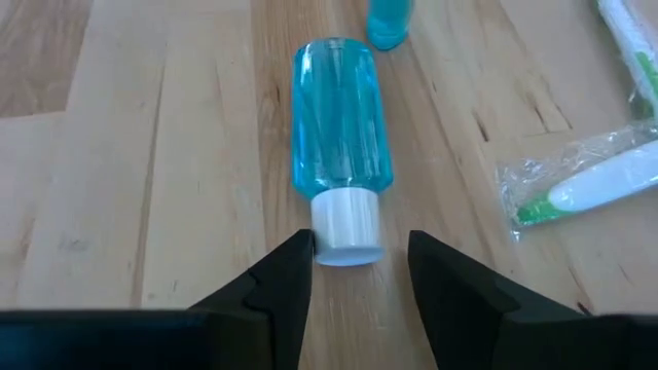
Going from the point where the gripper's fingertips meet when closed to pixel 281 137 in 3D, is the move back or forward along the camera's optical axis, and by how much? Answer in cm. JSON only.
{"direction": "forward", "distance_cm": 3.1}

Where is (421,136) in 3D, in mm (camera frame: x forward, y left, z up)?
(138, -38, 21)

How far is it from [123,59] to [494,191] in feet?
0.59

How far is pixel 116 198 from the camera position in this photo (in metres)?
0.13

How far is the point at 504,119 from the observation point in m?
0.14

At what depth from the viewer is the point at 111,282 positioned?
0.379ft

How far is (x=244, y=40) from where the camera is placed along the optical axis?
16.7 centimetres

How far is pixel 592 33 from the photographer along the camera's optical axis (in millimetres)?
161

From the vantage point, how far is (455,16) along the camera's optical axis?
0.558 feet

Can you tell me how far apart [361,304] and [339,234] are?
0.088 ft

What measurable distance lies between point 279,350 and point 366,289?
52 mm

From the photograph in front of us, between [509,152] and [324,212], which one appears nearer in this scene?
[324,212]

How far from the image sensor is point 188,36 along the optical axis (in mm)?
170

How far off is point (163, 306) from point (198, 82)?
10.0 cm

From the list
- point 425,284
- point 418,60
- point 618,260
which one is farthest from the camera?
point 418,60

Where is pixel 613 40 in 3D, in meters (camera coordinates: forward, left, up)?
(0.158, -0.136, 0.070)

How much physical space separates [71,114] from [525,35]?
8.56 inches

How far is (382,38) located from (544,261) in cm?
11.5

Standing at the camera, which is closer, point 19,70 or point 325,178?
point 325,178

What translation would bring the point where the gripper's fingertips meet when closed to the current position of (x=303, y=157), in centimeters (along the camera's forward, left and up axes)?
(0.7, 1.9, 2.8)

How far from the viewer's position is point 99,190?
0.13m

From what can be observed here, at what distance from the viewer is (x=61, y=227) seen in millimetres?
125

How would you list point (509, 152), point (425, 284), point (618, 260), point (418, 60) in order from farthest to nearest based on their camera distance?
point (418, 60) → point (509, 152) → point (618, 260) → point (425, 284)

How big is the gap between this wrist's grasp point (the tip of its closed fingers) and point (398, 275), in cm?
1.8

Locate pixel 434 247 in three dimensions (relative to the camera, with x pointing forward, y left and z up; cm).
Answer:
(9.0, -2.8, -1.7)

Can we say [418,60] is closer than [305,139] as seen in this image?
No

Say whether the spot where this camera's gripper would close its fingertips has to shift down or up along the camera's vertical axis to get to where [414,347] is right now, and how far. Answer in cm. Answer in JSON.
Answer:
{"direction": "down", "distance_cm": 3.2}
